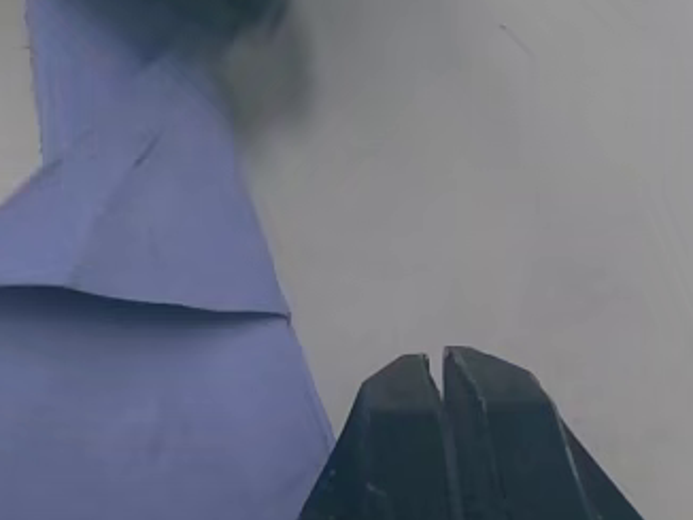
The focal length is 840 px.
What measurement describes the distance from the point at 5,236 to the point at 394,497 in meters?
0.07

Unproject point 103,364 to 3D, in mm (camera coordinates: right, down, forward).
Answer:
(-28, 12, 98)

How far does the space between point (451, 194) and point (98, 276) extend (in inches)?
1.96

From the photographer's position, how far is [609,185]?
123mm

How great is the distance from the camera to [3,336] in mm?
98

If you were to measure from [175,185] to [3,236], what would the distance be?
0.075 feet

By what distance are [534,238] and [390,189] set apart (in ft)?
0.07

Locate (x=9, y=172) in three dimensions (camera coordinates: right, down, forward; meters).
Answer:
(-0.045, -0.012, 0.112)

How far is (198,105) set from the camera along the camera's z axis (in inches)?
4.81

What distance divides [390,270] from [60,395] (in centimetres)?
4.4

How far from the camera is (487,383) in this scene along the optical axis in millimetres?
83

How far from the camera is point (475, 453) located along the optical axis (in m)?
0.07

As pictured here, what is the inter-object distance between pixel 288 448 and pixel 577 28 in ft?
0.29

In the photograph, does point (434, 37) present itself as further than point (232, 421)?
Yes

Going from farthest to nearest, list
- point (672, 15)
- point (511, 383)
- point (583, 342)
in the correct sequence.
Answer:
point (672, 15)
point (583, 342)
point (511, 383)

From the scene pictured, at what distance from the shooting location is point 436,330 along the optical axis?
0.11 meters

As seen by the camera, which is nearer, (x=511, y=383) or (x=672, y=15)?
(x=511, y=383)

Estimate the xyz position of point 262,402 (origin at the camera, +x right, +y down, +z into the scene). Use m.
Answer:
(-0.010, 0.017, 0.098)

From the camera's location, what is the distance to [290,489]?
0.301 ft

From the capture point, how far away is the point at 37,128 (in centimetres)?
11.7

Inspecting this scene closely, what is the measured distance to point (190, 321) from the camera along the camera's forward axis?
0.336 feet

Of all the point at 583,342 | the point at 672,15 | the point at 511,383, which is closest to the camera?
the point at 511,383

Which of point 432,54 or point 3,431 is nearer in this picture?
point 3,431
